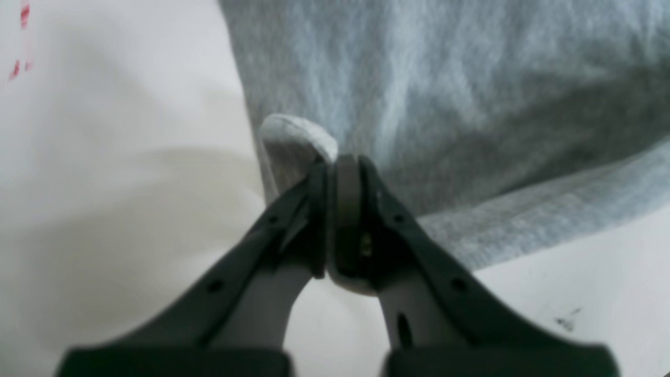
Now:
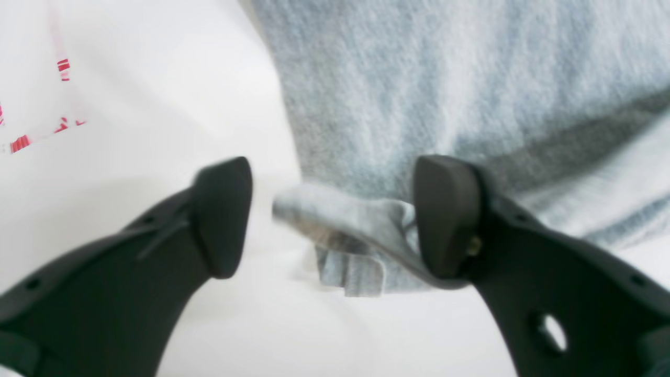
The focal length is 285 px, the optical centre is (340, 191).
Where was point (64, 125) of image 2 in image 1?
[17, 73]
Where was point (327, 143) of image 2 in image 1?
[276, 93]
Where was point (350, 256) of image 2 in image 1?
hidden
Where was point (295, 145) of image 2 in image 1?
[245, 95]
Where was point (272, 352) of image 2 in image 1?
hidden
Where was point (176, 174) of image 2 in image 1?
[127, 123]
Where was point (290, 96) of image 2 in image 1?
[239, 43]
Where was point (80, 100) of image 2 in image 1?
[34, 47]
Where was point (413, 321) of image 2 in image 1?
hidden
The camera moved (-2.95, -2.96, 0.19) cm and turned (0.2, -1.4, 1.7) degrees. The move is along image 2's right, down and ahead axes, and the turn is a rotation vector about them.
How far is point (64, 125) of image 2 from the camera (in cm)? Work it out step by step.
Match in image 1: (17, 73)
Lens distortion: too large to triangulate
Depth ≈ 20.0 cm
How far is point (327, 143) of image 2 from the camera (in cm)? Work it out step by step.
Match in image 1: (276, 93)
Lens distortion: small
Without the rotation = (276, 93) rotated by (-0.2, 1.4, -1.7) degrees = (281, 96)
Shift in y = 96 - 143 = -47 px
Pixels from centre = 96 - 191 = -95 px
Depth = (focal length * move down - pixels from centre * move ahead) / shift = (285 * (-2.96) - (-95) * 0.19) / (-47) = (-843.6 - (-18.05)) / (-47) = -825.55 / (-47) = 17.6 cm
